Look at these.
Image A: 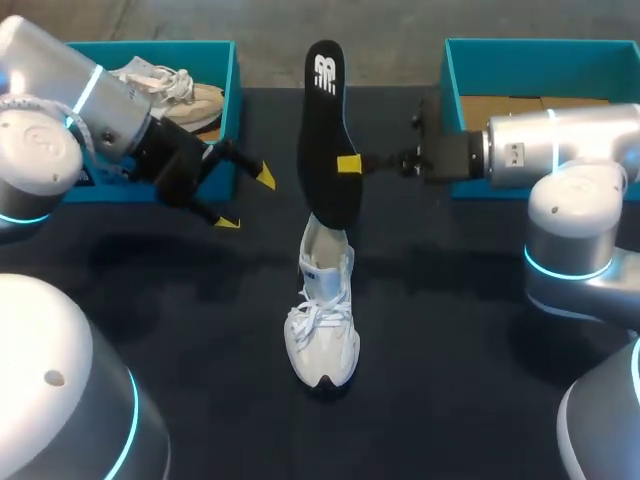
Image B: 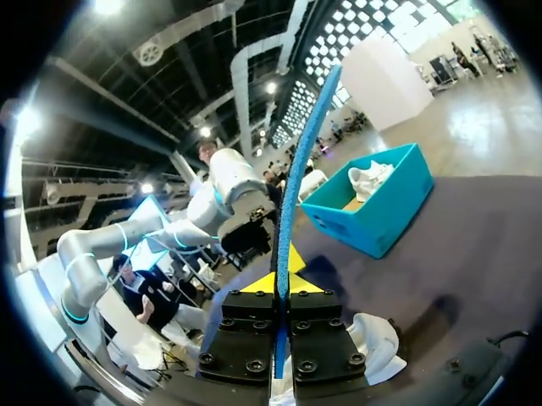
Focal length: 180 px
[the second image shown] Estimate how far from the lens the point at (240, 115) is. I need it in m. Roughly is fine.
6.1 meters
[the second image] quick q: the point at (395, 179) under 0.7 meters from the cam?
Yes
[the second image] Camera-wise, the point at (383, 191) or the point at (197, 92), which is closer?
The point at (383, 191)
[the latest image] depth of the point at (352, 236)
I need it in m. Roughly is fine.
0.4 meters
